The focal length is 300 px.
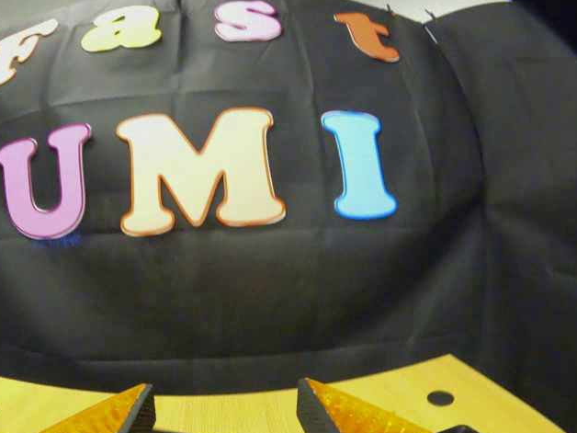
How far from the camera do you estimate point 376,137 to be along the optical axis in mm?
746

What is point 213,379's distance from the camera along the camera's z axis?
1.998 ft

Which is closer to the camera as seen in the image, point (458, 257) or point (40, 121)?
point (40, 121)

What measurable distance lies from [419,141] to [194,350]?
85.1 cm

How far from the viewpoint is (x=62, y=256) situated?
0.55m

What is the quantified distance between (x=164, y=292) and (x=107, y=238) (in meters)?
0.19

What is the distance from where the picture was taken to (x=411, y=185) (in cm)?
75.3

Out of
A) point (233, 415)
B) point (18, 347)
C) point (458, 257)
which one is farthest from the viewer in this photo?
point (458, 257)

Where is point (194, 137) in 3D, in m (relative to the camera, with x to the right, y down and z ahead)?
(-0.201, -0.214, 0.654)

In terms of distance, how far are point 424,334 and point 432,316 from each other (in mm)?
60

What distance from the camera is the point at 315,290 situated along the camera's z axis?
0.68 metres

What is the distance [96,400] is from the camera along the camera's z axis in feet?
1.13

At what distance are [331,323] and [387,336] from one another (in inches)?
7.31

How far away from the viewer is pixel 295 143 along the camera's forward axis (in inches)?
27.52

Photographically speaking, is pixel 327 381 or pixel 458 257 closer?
pixel 327 381

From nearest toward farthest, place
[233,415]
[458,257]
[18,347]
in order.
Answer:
1. [233,415]
2. [18,347]
3. [458,257]

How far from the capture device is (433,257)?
0.76 m

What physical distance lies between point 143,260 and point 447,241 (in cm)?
79.0

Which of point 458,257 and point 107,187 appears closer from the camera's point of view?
point 107,187

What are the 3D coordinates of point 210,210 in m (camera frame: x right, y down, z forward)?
(-0.165, -0.017, 0.642)

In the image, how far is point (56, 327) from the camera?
1.720ft

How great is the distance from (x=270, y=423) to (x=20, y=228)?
0.75 metres

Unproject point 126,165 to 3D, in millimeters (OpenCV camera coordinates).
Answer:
(-353, -149, 614)
